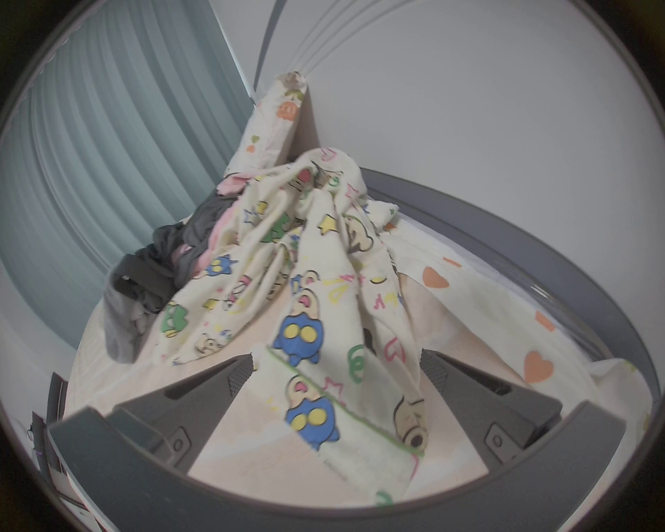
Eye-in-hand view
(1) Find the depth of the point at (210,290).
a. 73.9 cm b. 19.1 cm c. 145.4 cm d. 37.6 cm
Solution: b.
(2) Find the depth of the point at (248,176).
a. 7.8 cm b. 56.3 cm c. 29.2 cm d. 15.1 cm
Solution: c.
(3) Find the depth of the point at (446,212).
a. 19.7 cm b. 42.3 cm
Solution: a.
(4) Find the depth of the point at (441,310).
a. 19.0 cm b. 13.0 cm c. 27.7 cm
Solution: b.
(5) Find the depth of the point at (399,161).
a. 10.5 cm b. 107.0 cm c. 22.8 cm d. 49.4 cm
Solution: c.
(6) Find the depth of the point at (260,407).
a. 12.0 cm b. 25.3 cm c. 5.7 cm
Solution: a.
